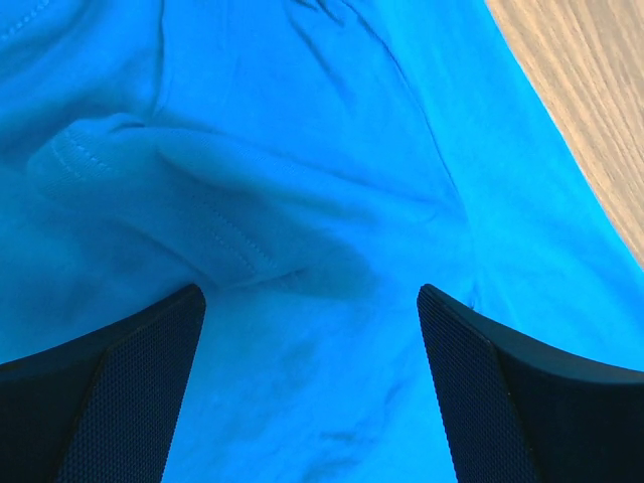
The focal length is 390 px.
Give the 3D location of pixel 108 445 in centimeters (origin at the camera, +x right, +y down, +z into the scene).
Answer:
(-4.8, 4.3, 8.5)

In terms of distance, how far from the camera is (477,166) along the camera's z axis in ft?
0.676

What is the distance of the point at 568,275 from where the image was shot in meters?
0.257

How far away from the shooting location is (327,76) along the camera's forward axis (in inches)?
6.27

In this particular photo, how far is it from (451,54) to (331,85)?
0.219 ft

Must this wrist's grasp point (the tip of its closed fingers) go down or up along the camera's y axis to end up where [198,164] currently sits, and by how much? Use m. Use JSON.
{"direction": "up", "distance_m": 0.047}

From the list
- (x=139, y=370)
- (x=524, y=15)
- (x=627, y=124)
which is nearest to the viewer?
(x=139, y=370)

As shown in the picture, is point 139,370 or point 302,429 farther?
point 302,429

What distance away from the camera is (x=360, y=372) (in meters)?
0.200

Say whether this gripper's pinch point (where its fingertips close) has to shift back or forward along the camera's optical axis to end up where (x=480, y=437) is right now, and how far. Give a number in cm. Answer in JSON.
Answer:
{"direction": "back", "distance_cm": 5.7}

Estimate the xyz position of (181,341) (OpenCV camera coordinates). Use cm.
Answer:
(-4.7, 3.1, 12.8)

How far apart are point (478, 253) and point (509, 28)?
11.6 centimetres

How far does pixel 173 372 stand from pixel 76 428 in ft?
0.154

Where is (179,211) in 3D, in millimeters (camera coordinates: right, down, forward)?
(-54, -13, 145)

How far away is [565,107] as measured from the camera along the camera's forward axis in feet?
0.745

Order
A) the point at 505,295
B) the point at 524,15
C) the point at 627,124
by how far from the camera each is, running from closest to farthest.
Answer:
1. the point at 524,15
2. the point at 505,295
3. the point at 627,124

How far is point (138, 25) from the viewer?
128 mm

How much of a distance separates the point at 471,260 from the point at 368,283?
66 mm

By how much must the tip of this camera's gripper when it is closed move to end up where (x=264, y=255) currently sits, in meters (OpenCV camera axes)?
(-0.019, -0.013, 0.014)

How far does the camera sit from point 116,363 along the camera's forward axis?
89 millimetres

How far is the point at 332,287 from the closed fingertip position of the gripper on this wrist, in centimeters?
3.4

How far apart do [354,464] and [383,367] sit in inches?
2.19

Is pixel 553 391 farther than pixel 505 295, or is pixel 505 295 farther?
pixel 505 295

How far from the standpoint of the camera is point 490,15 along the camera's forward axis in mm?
190

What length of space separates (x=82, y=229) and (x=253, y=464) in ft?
0.422

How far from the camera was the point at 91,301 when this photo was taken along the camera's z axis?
14.0cm

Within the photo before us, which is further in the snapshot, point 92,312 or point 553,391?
point 92,312
